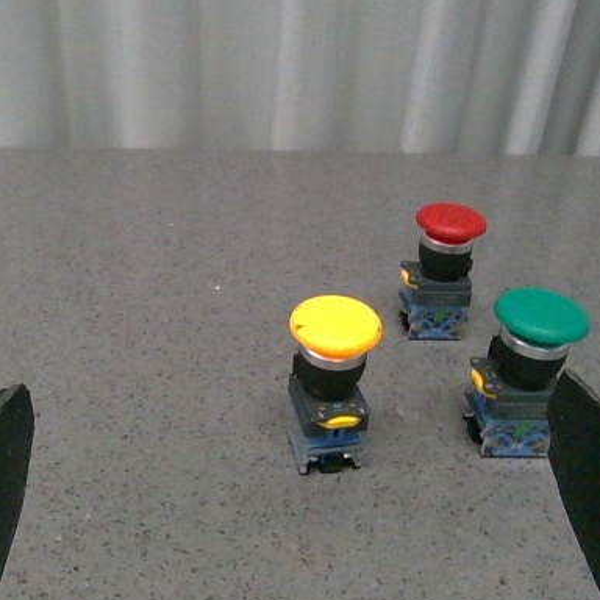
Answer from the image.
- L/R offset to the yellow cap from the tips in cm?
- right 4.0 cm
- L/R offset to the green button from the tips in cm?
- right 12.8 cm
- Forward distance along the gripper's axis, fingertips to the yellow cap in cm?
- 13.5 cm
